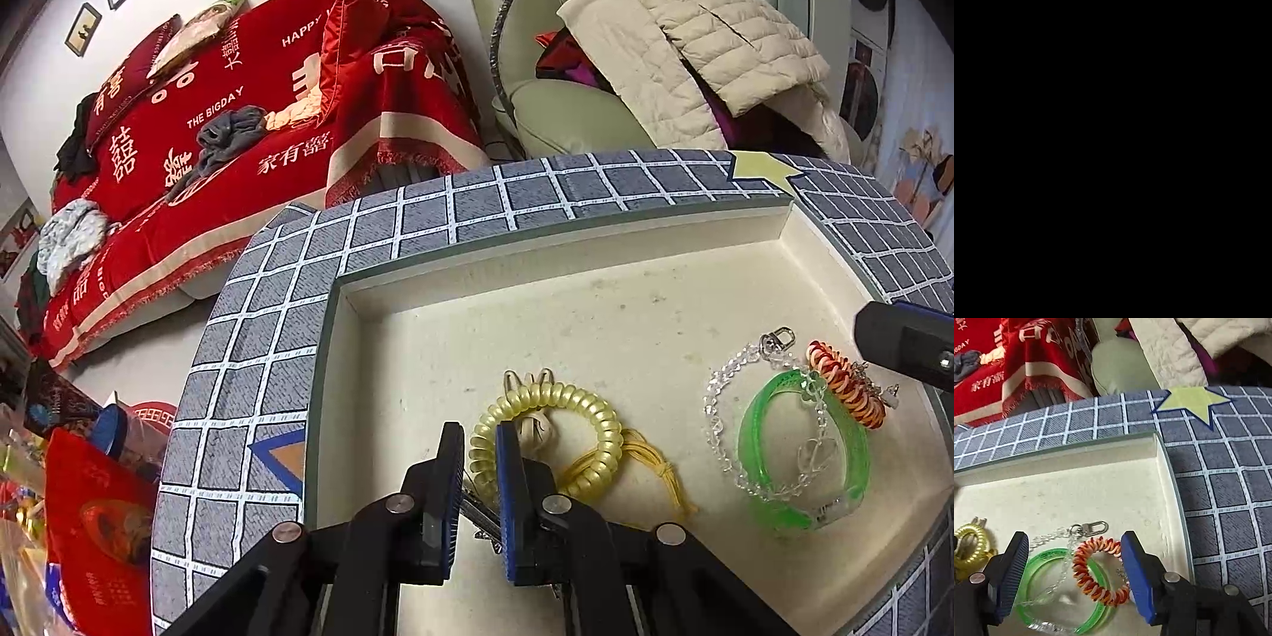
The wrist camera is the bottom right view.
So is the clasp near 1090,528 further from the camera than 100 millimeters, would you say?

Yes.

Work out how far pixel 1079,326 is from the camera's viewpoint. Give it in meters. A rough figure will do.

About 0.56 meters.

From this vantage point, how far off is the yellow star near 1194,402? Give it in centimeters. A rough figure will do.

About 27 centimeters.

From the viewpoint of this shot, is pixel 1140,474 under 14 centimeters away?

No.

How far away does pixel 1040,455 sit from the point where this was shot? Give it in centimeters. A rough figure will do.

About 22 centimeters.

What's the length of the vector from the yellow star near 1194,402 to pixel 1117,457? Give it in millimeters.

About 147 millimeters.

